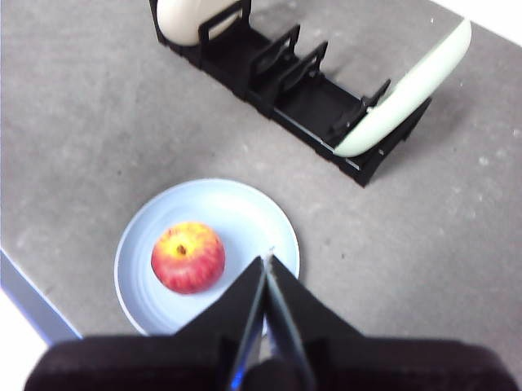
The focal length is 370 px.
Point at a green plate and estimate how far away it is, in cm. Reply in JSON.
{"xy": [408, 93], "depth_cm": 34.8}
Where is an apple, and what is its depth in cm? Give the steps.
Pixel: (188, 257)
Opposite edges: (151, 257), (224, 257)
Span in pixels = 224 - 151 = 73 px
Physical span ≈ 7.2 cm
Depth = focal length * physical span / span in pixels = 370 * 7.2 / 73 = 36.5 cm
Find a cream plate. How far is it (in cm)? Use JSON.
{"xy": [183, 16], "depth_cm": 47.8}
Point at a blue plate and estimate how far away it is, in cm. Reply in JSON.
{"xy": [245, 215], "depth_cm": 45.7}
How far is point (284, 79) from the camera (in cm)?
48.4
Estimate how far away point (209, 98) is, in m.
0.544
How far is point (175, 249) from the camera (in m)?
0.361
